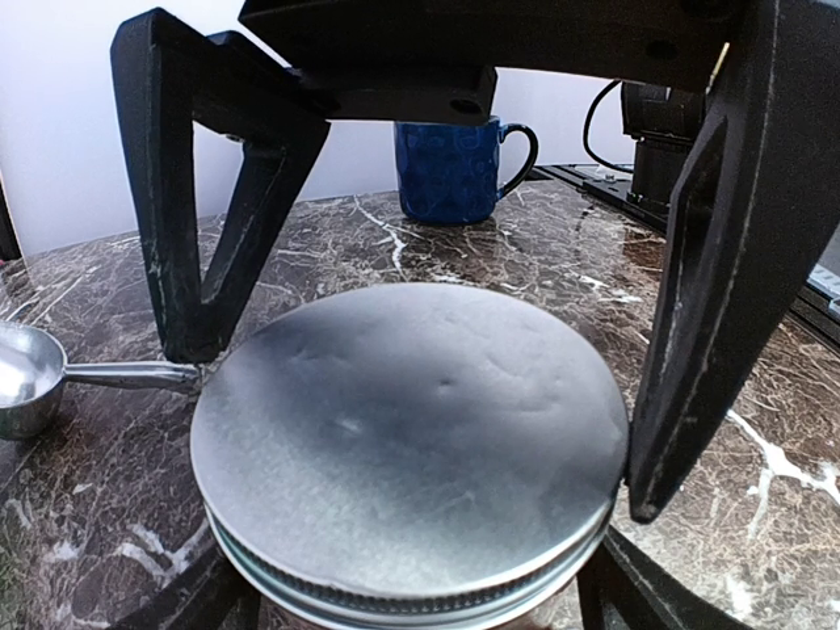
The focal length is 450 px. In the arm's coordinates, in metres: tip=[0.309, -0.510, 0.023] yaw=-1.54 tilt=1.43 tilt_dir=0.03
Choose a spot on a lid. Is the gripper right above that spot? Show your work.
Lid: pixel (410, 446)
Going straight down, the gripper lands at: (420, 555)
Error right in the picture ≈ 0.000 m
Error up in the picture ≈ -0.002 m
Picture right, in the arm's axes = (cos(yaw), sin(yaw)) = (cos(-1.54), sin(-1.54)) = (0.031, -1.000)
Picture up, in the arm's axes = (-sin(yaw), cos(yaw)) = (1.000, 0.031)
Move = error right × picture right + error up × picture up = 0.000 × (0.031, -1.000) + (-0.002) × (1.000, 0.031) = (-0.002, 0.000) m
Goal = tip + move = (0.309, -0.510) + (-0.002, 0.000) = (0.307, -0.510) m
Distance to move = √((-0.002)² + 0.000²) = 0.002 m
Lined up (within 0.02 m)? 0.002 < 0.02, so yes
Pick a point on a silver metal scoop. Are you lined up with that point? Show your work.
Silver metal scoop: pixel (36, 370)
Going straight down, the gripper lands at: (420, 555)
Error right in the picture ≈ -0.182 m
Error up in the picture ≈ 0.075 m
Picture right, in the arm's axes = (cos(yaw), sin(yaw)) = (cos(-1.54), sin(-1.54)) = (0.031, -1.000)
Picture up, in the arm's axes = (-sin(yaw), cos(yaw)) = (1.000, 0.031)
Move = error right × picture right + error up × picture up = -0.182 × (0.031, -1.000) + 0.075 × (1.000, 0.031) = (0.069, 0.184) m
Goal = tip + move = (0.309, -0.510) + (0.069, 0.184) = (0.378, -0.326) m
Distance to move = √(0.069² + 0.184²) = 0.197 m
Lined up (within 0.02 m)? 0.197 ≥ 0.02, so no
